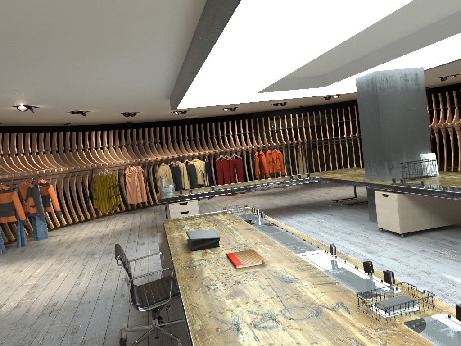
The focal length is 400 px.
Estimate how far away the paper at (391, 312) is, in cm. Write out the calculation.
Opposite edges: (370, 309), (419, 309)
True span ~ 22.6 cm
Apparent span = 419 - 370 = 49 px
Depth = focal length * true span / apparent span = 400 * 22.6 / 49 = 184.5 cm
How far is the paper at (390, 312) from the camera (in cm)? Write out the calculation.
Opposite edges: (371, 310), (413, 310)
True span ~ 19.0 cm
Apparent span = 413 - 371 = 42 px
Depth = focal length * true span / apparent span = 400 * 19.0 / 42 = 181.0 cm
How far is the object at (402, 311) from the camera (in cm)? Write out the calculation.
Opposite edges: (385, 315), (420, 309)
True span ~ 16.6 cm
Apparent span = sqrt((420 - 385)**2 + (315 - 309)**2) = 36 px
Depth = focal length * true span / apparent span = 400 * 16.6 / 36 = 184.4 cm
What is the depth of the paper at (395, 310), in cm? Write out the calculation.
Opposite edges: (371, 310), (420, 310)
True span ~ 22.9 cm
Apparent span = 420 - 371 = 49 px
Depth = focal length * true span / apparent span = 400 * 22.9 / 49 = 186.9 cm
